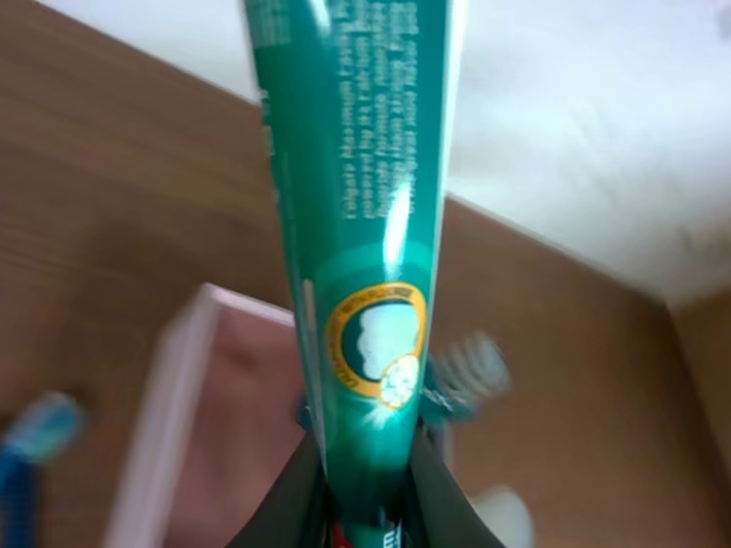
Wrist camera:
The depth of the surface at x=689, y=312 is 956 millimeters.
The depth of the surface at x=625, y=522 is 594 millimeters.
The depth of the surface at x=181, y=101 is 467 millimeters.
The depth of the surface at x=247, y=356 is 383 millimeters.
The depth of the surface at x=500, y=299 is 638 millimeters.
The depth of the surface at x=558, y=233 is 761 millimeters.
